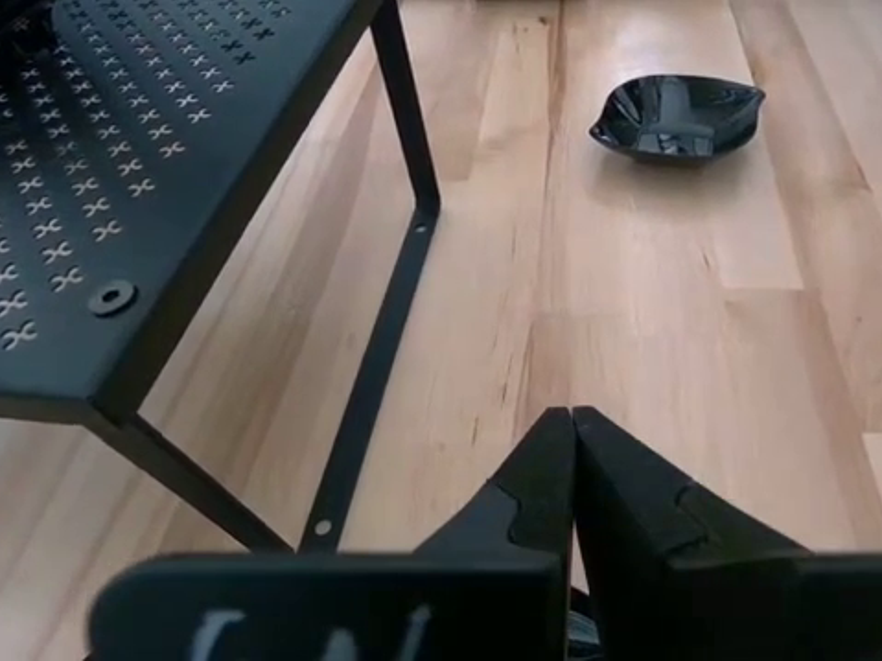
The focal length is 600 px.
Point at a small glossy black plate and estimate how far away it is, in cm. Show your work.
Location: (676, 118)
Opposite edges: (603, 116), (758, 122)
Size in pixels = √((758 - 603)² + (122 - 116)²) = 155 px
True size ≈ 9.1 cm
Depth = focal length · true size / size in pixels = 600 · 9.1 / 155 = 35.2 cm
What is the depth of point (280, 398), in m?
0.275
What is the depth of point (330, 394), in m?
0.275
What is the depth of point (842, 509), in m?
0.227
